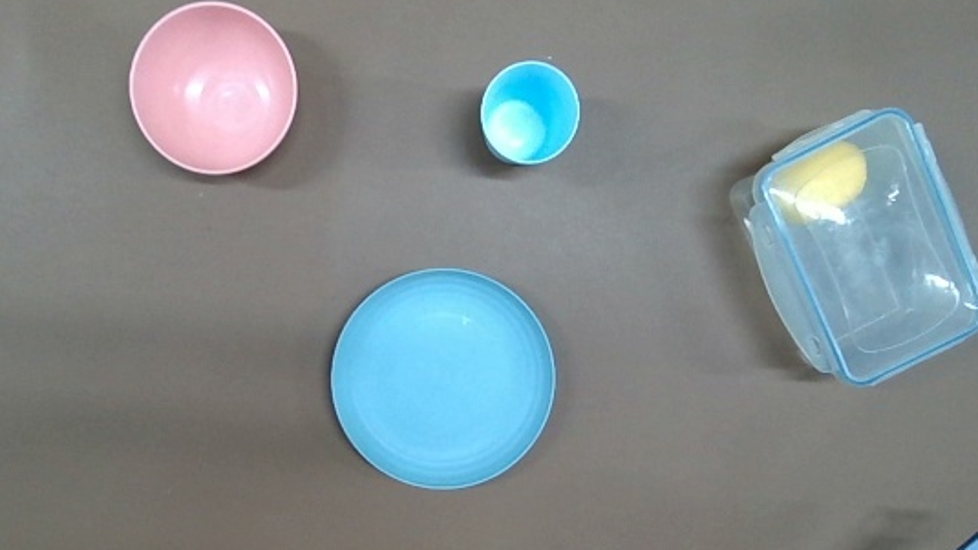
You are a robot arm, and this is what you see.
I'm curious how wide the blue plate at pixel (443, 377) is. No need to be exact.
20 centimetres
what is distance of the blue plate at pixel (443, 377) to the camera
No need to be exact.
65 centimetres
